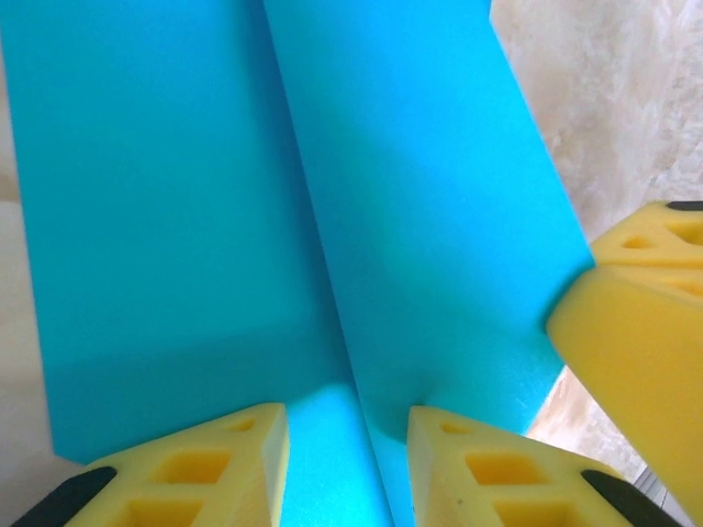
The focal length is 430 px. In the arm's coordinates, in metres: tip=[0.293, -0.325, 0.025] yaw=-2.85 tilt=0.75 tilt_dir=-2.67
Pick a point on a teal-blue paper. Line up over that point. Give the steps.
Teal-blue paper: pixel (187, 312)
Where the gripper would land: (323, 407)
Error right in the image ≈ -0.027 m
Error up in the image ≈ 0.030 m
Image right, in the arm's axes = (cos(yaw), sin(yaw)) = (cos(-2.85), sin(-2.85)) = (-0.958, -0.287)
Image up, in the arm's axes = (-sin(yaw), cos(yaw)) = (0.287, -0.958)
Move = error right × image right + error up × image up = -0.027 × (-0.958, -0.287) + 0.030 × (0.287, -0.958) = (0.034, -0.021) m
Goal = tip + move = (0.293, -0.325) + (0.034, -0.021) = (0.327, -0.346) m
Length of the move = √(0.034² + (-0.021)²) = 0.040 m
Lined up before the move (within 0.02 m)? 0.040 ≥ 0.02, so no
